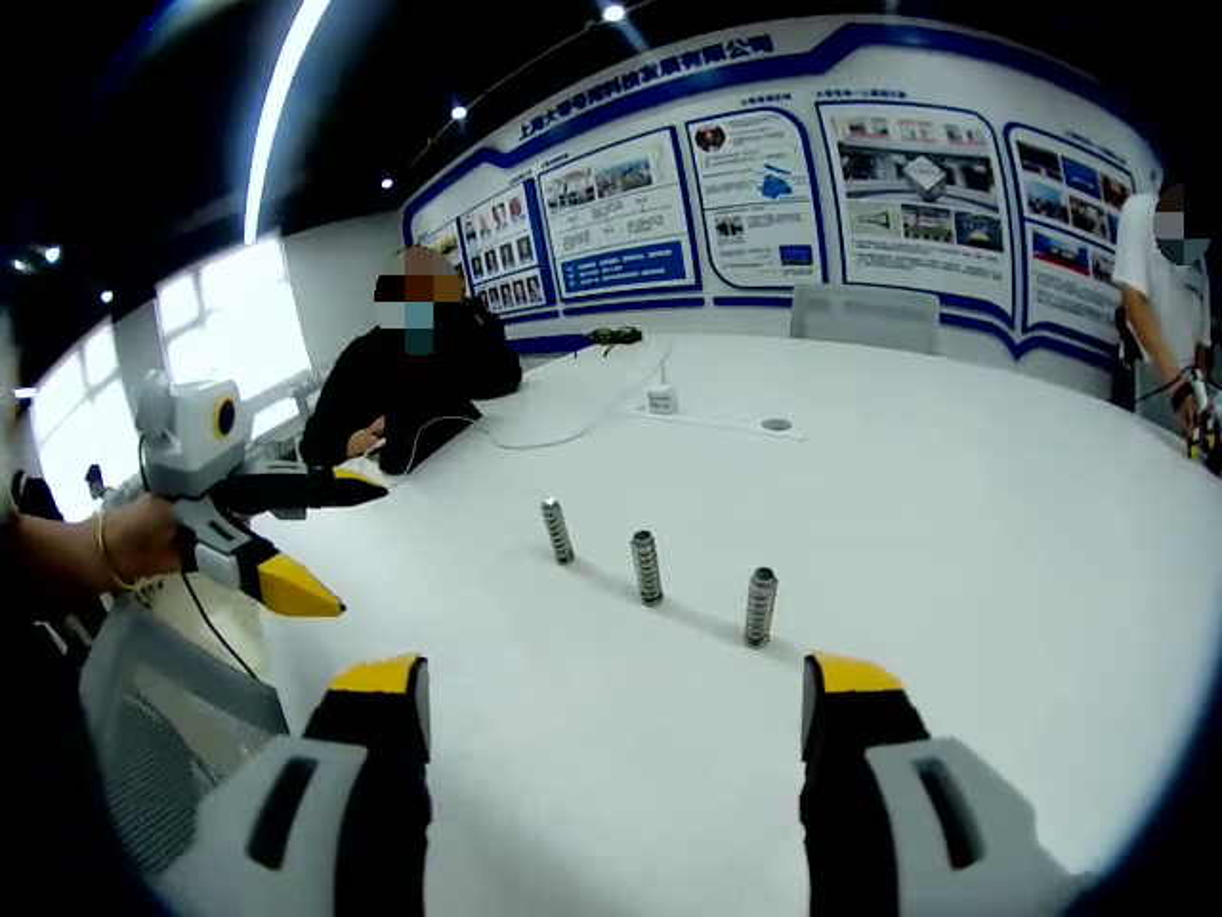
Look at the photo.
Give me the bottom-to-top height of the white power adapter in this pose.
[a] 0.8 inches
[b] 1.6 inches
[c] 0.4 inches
b
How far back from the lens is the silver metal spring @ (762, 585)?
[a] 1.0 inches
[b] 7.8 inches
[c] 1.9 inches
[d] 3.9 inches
b
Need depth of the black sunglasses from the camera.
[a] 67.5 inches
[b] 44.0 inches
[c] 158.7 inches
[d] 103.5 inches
b
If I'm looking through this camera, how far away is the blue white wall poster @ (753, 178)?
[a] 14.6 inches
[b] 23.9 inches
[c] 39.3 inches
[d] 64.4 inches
d
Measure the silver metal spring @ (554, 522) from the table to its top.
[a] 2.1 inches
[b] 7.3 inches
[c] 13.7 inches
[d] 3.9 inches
a
